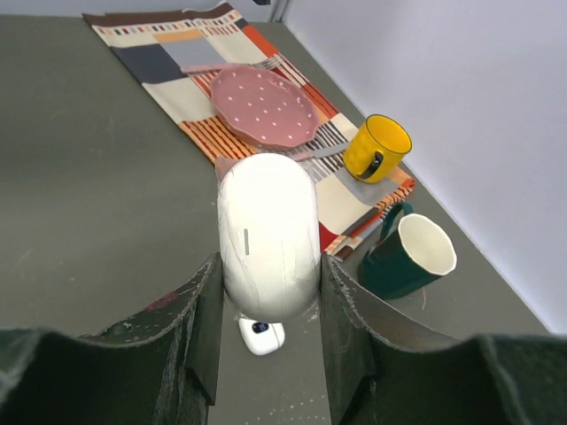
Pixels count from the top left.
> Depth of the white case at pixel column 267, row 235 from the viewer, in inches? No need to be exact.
5
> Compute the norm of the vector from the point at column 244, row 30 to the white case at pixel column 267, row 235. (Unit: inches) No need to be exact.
28
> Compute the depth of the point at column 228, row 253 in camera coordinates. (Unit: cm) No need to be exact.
13
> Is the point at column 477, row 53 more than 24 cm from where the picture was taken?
yes
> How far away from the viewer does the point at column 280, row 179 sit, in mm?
131
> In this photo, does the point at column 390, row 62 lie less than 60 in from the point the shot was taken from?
yes
